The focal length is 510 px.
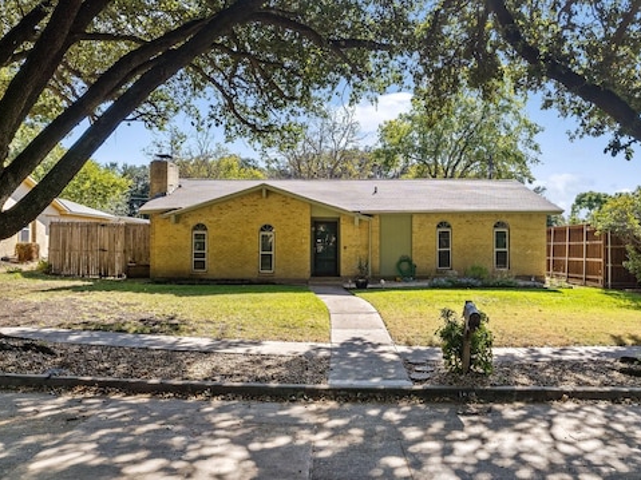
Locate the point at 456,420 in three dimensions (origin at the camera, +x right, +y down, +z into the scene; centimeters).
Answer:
(135, 178, 500)

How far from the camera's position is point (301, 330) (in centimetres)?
930

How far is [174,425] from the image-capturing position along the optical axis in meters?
4.82

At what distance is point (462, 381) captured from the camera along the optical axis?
235 inches

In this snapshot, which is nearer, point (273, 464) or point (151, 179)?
point (273, 464)

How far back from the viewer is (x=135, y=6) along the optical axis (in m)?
10.4

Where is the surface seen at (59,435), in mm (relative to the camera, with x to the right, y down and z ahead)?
(-2246, 1687, 4566)

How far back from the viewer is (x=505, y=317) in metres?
11.1

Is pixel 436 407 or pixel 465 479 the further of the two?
pixel 436 407

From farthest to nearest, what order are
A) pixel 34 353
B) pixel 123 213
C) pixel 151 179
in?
pixel 123 213 > pixel 151 179 > pixel 34 353

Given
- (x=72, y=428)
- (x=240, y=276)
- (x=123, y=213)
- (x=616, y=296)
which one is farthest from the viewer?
(x=123, y=213)

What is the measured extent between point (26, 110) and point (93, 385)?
419cm

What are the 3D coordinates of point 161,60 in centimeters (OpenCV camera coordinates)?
(-240, -272, 793)

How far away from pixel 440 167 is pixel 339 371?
125 ft

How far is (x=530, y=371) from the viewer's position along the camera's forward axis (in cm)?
655

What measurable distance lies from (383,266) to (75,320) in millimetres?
12114

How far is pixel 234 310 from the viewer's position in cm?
1172

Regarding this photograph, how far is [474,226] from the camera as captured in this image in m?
20.2

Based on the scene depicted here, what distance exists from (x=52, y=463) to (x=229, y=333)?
5085mm

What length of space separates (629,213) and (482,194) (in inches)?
243

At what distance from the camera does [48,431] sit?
4672 mm

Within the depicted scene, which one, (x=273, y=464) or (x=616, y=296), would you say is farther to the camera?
(x=616, y=296)

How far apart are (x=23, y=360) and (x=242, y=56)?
22.5 feet
